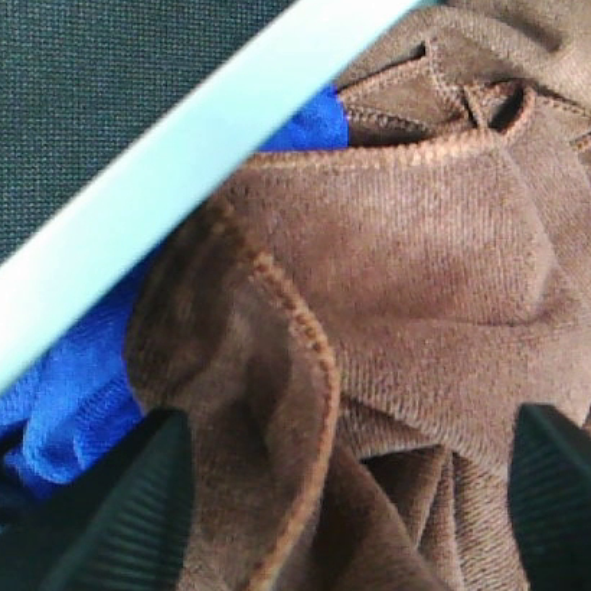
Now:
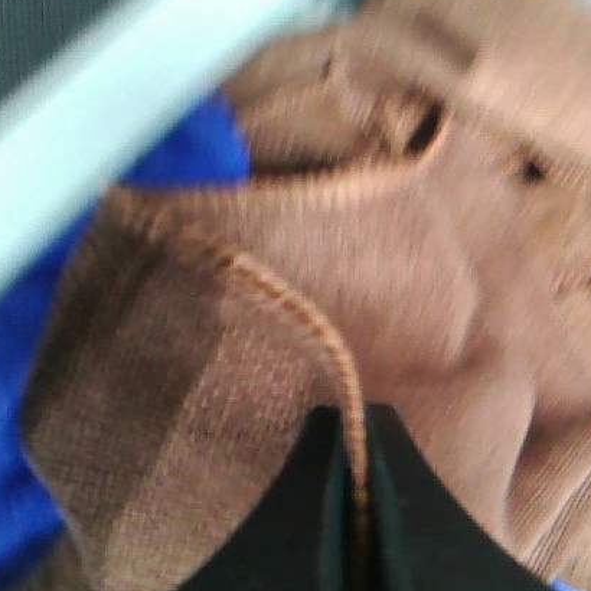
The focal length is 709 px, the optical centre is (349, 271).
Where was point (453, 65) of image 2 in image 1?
[538, 51]
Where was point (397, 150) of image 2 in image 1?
[483, 123]
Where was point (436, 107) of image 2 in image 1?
[521, 87]
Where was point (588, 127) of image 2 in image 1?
out of view
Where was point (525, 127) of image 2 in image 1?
out of view
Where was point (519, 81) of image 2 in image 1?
out of view
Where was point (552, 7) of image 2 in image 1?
out of view
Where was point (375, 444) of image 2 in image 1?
on the gripper
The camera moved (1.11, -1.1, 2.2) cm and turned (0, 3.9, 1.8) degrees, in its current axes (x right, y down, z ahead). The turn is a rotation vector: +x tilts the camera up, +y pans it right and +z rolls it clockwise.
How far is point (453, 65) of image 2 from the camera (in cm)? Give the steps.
In image 1: (538, 51)
Lens distortion: small
Without the rotation = (538, 51) rotated by (0, -3.9, -1.8) degrees = (480, 49)
Parallax in x = 480 - 453 = 27 px
Pixels from centre = 480 - 349 = 131 px
Depth = (focal length · move right - pixels from centre · move ahead) / parallax = (709 · 1.11 - 131 · 2.2) / 27 = (786.99 - 288.2) / 27 = 498.79 / 27 = 18.5 cm
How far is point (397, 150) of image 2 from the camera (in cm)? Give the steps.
In image 1: (483, 123)
Lens distortion: small
Without the rotation = (483, 123) rotated by (0, -3.9, -1.8) degrees = (429, 121)
Parallax in x = 429 - 397 = 32 px
Pixels from centre = 429 - 349 = 80 px
Depth = (focal length · move right - pixels from centre · move ahead) / parallax = (709 · 1.11 - 80 · 2.2) / 32 = (786.99 - 176) / 32 = 610.99 / 32 = 19.1 cm
